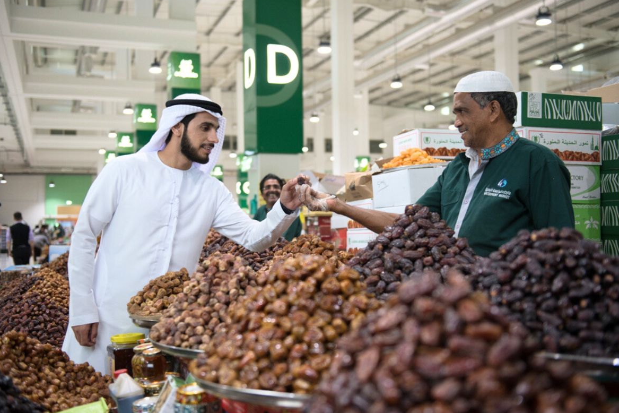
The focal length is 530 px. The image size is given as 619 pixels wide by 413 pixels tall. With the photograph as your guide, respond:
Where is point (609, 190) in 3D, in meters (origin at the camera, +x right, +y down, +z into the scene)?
(2.31, -0.13, 4.12)

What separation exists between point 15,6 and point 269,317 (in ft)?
33.5

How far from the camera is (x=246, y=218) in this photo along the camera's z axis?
10.7ft

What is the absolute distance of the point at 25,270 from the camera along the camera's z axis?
6.44 m

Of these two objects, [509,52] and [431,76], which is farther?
[431,76]

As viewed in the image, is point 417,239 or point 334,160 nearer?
point 417,239

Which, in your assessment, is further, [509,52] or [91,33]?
[509,52]

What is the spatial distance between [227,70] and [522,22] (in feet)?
39.6

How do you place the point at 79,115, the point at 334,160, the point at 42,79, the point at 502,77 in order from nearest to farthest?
the point at 502,77, the point at 334,160, the point at 42,79, the point at 79,115

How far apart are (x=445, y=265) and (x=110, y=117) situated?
19028 mm

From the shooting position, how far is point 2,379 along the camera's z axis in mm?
1693

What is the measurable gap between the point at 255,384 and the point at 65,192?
37200 millimetres

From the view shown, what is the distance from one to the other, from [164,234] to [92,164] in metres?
33.0

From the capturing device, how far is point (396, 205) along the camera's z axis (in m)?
4.56

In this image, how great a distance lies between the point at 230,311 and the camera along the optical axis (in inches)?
65.1

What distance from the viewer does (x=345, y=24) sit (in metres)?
11.8

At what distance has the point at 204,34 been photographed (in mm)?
17363

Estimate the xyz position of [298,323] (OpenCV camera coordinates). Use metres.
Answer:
(-0.03, 0.29, 1.34)

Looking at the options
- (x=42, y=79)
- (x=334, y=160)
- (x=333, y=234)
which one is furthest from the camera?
(x=42, y=79)

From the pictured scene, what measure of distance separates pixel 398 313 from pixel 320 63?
19994 mm

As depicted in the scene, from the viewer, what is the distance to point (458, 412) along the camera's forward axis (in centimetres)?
86

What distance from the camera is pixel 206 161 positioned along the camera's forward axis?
3.04 m

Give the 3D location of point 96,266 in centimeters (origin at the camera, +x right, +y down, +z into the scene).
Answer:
(-116, 32, 289)
